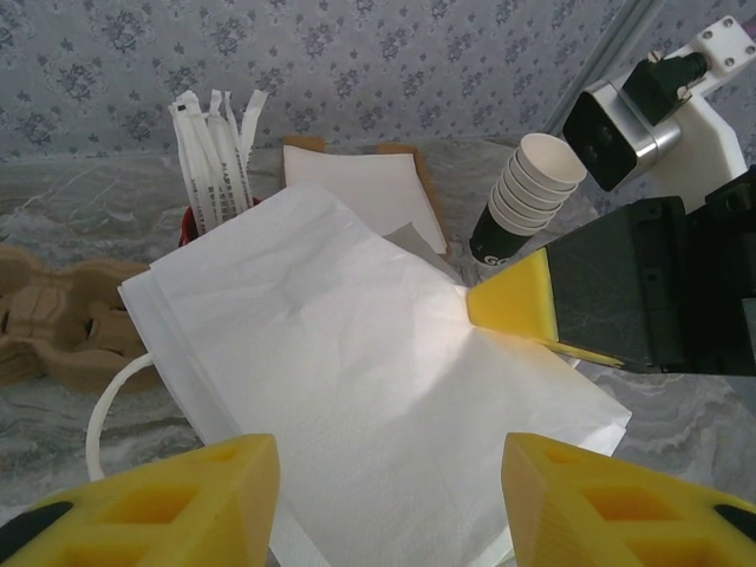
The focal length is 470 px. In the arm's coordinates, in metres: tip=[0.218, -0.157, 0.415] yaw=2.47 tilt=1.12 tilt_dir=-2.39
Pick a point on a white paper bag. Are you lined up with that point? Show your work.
White paper bag: pixel (356, 391)
Where the gripper would land if lowered vertically: (339, 513)
Offset right in the image ≈ 0.004 m
Offset up in the image ≈ 0.037 m
Image right, in the arm's axes = (cos(yaw), sin(yaw)) = (cos(2.47), sin(2.47)) = (-0.783, 0.622)
Image up, in the arm's axes = (-sin(yaw), cos(yaw)) = (-0.622, -0.783)
Move = offset right * image right + offset up * image up = 0.004 * (-0.783, 0.622) + 0.037 * (-0.622, -0.783) = (-0.026, -0.026) m
Goal = tip + move = (0.218, -0.157) + (-0.026, -0.026) = (0.192, -0.183) m
Distance to move = sqrt((-0.026)^2 + (-0.026)^2) = 0.037 m
Lined up (within 0.02 m)? 0.037 >= 0.02, so no
